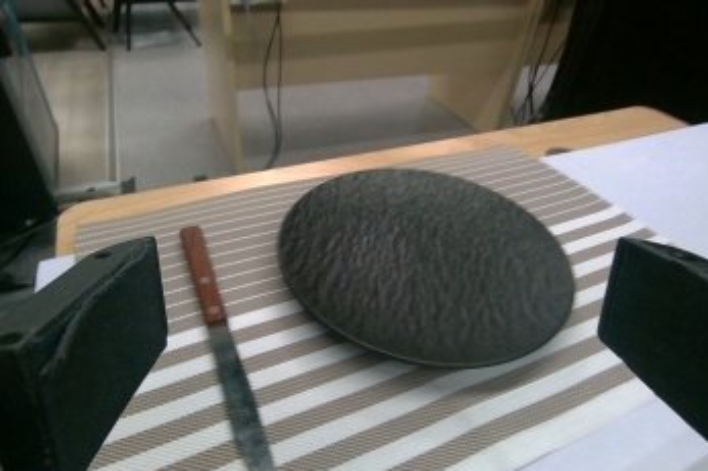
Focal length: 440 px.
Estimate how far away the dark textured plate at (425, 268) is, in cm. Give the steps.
True span ≈ 20.0 cm
Edge pixels: (280, 231), (569, 303)
Span in pixels = √((569 − 280)² + (303 − 231)²) = 298 px
Depth = focal length × true span / span in pixels = 440 × 20.0 / 298 = 29.5 cm
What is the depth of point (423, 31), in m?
1.590
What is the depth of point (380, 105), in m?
2.191
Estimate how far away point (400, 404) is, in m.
0.247
